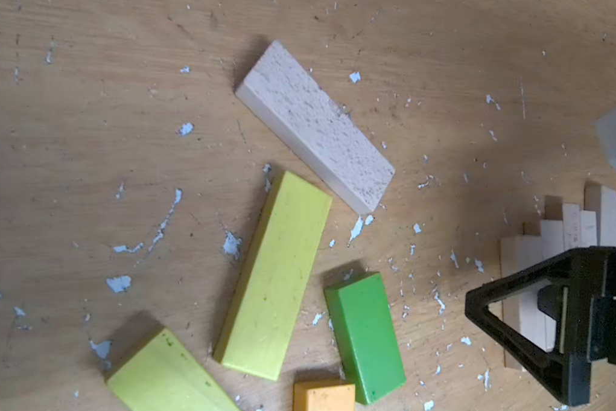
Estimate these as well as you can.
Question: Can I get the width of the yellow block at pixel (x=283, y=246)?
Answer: ~3.1 cm

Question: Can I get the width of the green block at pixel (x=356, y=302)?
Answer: ~3.2 cm

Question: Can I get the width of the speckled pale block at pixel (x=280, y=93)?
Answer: ~3.3 cm

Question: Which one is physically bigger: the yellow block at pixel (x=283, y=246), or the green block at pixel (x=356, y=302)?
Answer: The yellow block

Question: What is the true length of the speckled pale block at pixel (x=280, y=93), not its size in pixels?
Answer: ~8.9 cm

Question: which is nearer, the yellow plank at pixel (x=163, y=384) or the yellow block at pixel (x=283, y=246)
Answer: The yellow plank

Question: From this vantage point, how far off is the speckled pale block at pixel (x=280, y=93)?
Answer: ~19.3 cm

